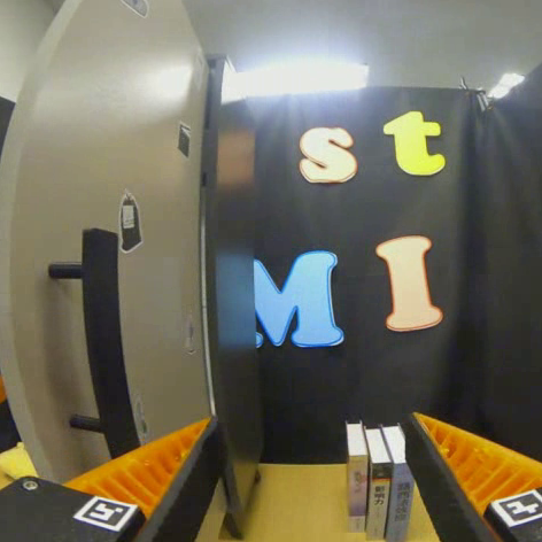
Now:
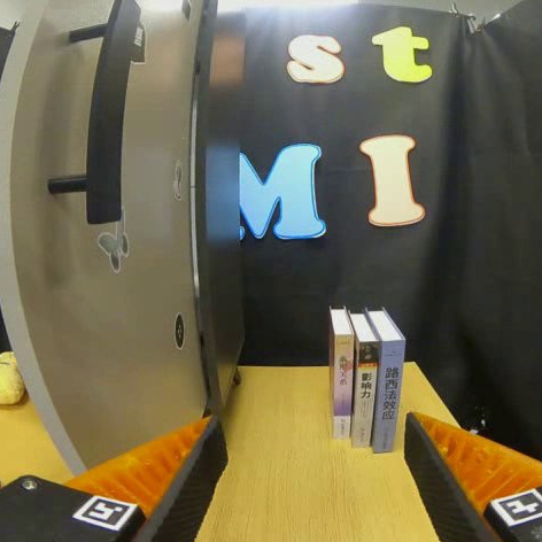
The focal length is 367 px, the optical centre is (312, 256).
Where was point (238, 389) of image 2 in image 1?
[257, 488]
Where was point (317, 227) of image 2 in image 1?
[335, 336]
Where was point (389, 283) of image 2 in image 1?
[409, 385]
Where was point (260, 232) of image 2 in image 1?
[278, 340]
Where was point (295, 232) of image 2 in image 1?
[313, 340]
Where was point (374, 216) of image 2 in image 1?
[392, 321]
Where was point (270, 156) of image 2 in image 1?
[286, 264]
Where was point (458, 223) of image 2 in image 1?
[476, 322]
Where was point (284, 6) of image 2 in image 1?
[292, 94]
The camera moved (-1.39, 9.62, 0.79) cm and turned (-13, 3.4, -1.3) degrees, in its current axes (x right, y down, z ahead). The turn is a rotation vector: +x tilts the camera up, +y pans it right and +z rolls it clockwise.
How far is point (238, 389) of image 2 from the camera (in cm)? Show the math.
Same point in image 1: (257, 488)
Lens distortion: too large to triangulate
Depth ≈ 73.5 cm
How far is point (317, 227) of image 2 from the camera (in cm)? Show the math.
Same point in image 1: (335, 336)
Lens distortion: too large to triangulate
Depth ≈ 96.5 cm
